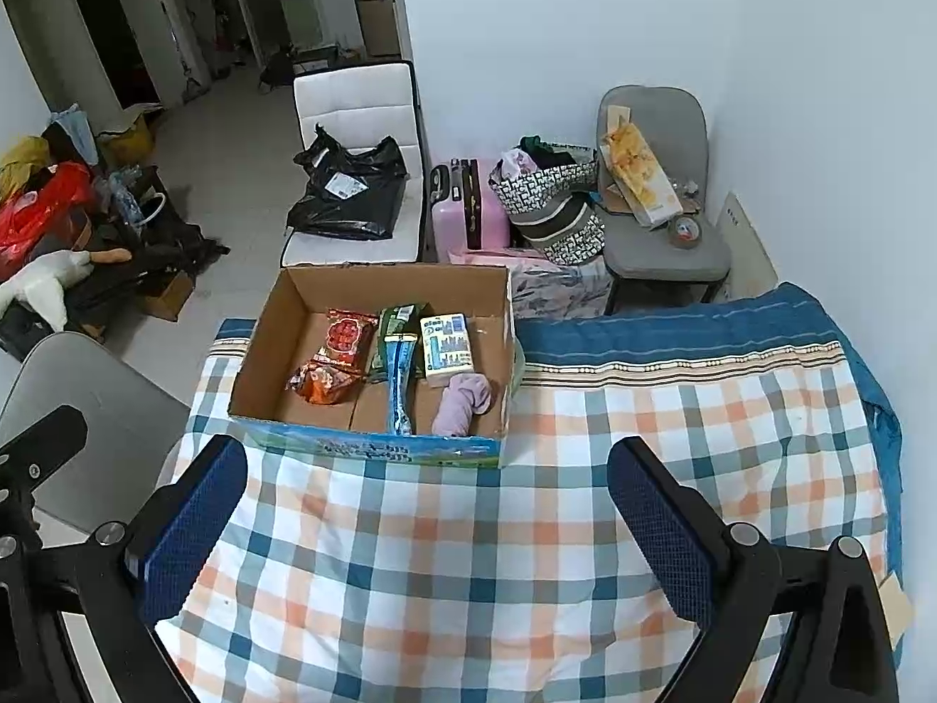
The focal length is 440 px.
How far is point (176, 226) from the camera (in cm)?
185.2
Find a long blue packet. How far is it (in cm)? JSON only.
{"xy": [399, 382], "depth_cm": 57.5}
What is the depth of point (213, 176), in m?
2.56
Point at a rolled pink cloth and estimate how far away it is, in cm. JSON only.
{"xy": [465, 400], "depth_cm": 54.0}
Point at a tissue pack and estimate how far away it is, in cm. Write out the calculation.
Position in the image: (446, 346)
Edges: (423, 353), (470, 345)
Span in pixels = √((470 − 423)² + (353 − 345)²) = 48 px
Actual span ≈ 6.5 cm
Depth = focal length × actual span / span in pixels = 440 × 6.5 / 48 = 59.6 cm
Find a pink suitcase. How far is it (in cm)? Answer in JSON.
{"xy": [465, 210], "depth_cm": 124.2}
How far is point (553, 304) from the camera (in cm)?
135.3
